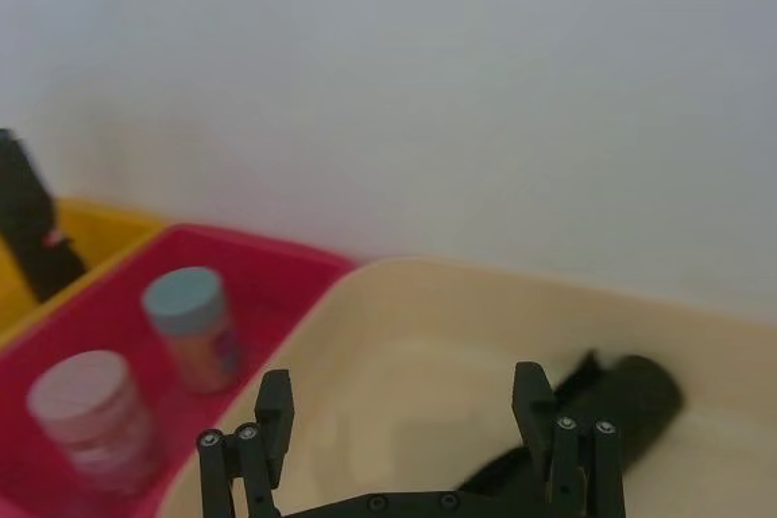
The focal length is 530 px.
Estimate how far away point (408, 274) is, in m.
0.375
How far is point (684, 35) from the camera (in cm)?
24.6
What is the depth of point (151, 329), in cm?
43.5
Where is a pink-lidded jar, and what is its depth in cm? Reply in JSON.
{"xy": [85, 401], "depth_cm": 27.9}
